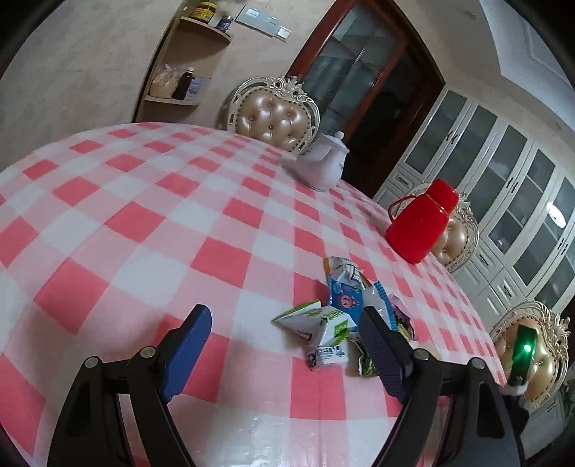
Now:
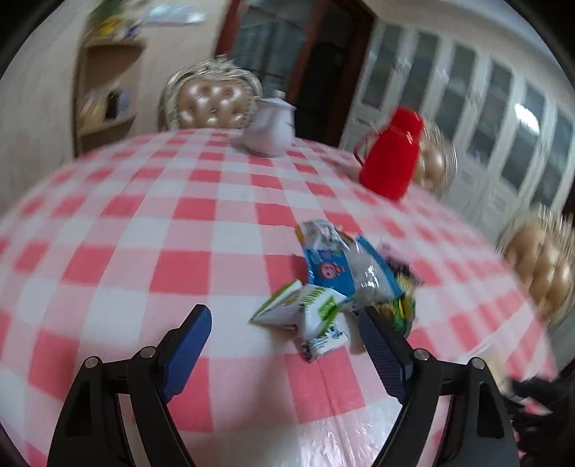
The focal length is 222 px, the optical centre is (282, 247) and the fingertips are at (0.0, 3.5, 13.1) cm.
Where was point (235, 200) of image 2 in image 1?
[278, 218]
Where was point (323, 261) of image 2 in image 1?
[343, 292]
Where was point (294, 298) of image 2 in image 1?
[317, 312]
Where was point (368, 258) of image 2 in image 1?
[380, 302]
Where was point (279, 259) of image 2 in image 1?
[305, 280]
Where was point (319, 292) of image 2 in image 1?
[338, 313]
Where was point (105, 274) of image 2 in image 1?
[150, 237]
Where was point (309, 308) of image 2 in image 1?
[328, 323]
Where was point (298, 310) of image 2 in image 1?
[318, 322]
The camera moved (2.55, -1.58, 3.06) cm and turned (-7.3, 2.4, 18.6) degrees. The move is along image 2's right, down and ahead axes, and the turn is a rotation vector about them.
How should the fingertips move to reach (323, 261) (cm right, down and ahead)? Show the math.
In image 1: (343, 292)
Lens distortion: small
With the camera's turn undone = (343, 292) rotated by (7.3, -2.4, -18.6) degrees = (339, 244)
Shift in y = 244 - 261 = -17 px
Pixels from centre = 244 - 247 = -3 px
Depth = (focal length · move down - pixels from centre · move ahead) / shift = (222 · (-1.58) - (-3) · 3.06) / (-17) = (-350.76 - (-9.18)) / (-17) = -341.58 / (-17) = 20.1 cm
Right of the camera = (x - centre x) · depth / focal length = (323 - 282) · 20.1 / 222 = 3.7 cm
Down from the camera = (y - centre y) · depth / focal length = (261 - 247) · 20.1 / 222 = 1.3 cm
From the fingertips = (right, down, depth) - fingertips = (3.7, 1.3, 20.1) - (0.0, 3.5, 13.1) = (3.7, -2.2, 7.0) cm
Between the fingers? no
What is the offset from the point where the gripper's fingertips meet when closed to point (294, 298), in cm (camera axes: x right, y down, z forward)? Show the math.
In image 1: (317, 312)
Lens distortion: small
With the camera's turn undone = (317, 312) rotated by (7.3, -2.4, -18.6) degrees = (321, 270)
Shift in y = 270 - 298 = -28 px
Pixels from centre = 270 - 247 = 23 px
Depth = (focal length · move down - pixels from centre · move ahead) / shift = (222 · (-1.58) - 23 · 3.06) / (-28) = (-350.76 - 70.38) / (-28) = -421.14 / (-28) = 15.0 cm
Right of the camera = (x - centre x) · depth / focal length = (294 - 282) · 15.0 / 222 = 0.8 cm
Down from the camera = (y - centre y) · depth / focal length = (298 - 247) · 15.0 / 222 = 3.4 cm
From the fingertips = (right, down, depth) - fingertips = (0.8, 3.4, 15.0) - (0.0, 3.5, 13.1) = (0.8, -0.1, 1.9) cm
Between the fingers? no
